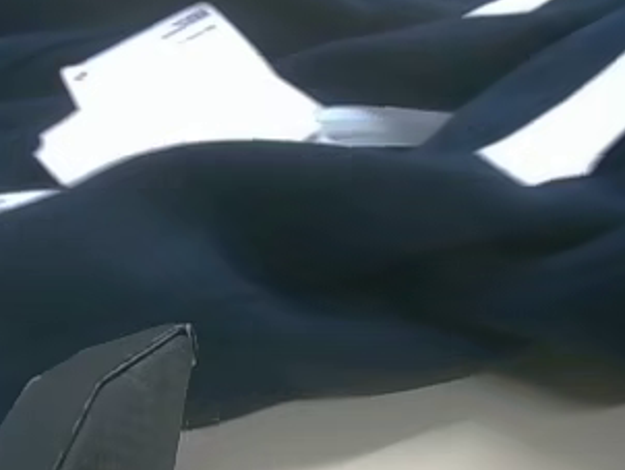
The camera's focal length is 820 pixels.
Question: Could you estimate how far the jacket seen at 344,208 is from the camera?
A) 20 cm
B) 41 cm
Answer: A

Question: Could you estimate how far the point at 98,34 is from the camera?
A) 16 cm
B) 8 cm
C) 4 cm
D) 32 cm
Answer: D

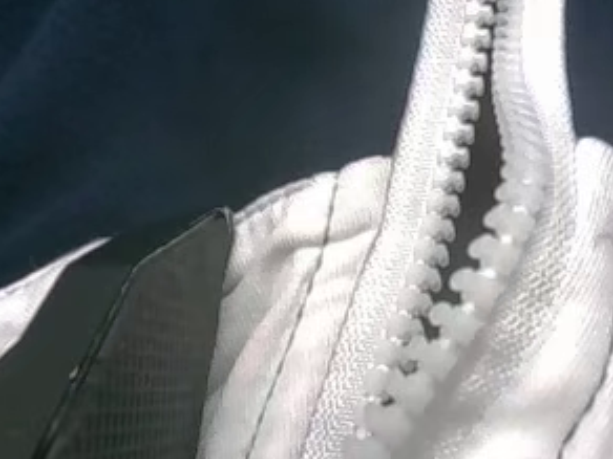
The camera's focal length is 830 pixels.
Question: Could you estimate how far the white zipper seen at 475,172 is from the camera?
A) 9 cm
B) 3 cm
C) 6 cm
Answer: A

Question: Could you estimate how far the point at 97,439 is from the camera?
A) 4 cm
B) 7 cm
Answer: B

